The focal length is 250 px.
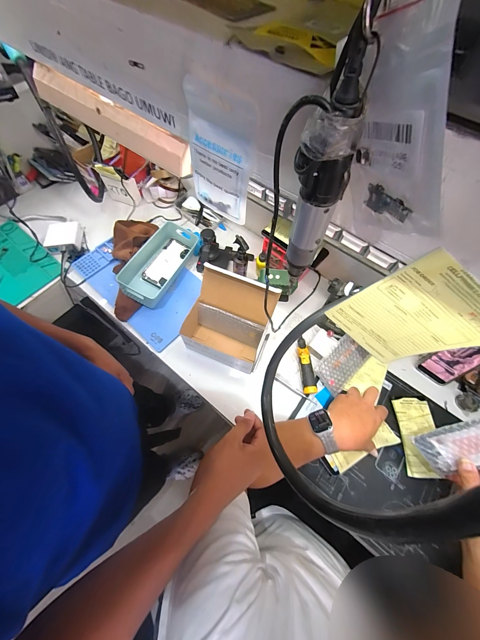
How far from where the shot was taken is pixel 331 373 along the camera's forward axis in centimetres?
57.9

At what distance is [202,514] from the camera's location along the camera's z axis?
0.330 meters

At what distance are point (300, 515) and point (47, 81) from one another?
3.181 feet

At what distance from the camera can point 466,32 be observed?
10.7 centimetres

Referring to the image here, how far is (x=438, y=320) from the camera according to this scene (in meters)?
0.235

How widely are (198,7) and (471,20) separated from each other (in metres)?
0.217

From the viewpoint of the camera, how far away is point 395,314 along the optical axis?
261 mm

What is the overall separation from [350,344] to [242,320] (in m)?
0.273

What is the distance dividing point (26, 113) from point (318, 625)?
1.322 m

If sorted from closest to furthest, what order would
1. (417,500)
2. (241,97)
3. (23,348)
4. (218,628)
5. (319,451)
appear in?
(241,97) < (23,348) < (218,628) < (319,451) < (417,500)

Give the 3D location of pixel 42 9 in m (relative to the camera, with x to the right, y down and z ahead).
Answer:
(-0.217, -0.343, 0.261)

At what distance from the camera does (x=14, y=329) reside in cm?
23.6

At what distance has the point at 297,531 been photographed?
55.7cm

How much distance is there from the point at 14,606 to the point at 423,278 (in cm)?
37.4

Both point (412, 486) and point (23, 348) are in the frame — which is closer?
point (23, 348)

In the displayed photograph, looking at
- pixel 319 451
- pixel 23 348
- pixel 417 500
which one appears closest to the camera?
pixel 23 348

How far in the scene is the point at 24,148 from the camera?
78.1 cm

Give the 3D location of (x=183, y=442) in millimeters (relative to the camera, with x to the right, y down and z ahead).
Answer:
(-273, 587, 1213)

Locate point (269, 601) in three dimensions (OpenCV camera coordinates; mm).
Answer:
(37, 345, 315)

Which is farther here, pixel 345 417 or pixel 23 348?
pixel 345 417

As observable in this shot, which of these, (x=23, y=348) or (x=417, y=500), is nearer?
(x=23, y=348)

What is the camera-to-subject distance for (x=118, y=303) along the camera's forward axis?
0.634 metres

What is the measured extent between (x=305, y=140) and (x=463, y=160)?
94 millimetres
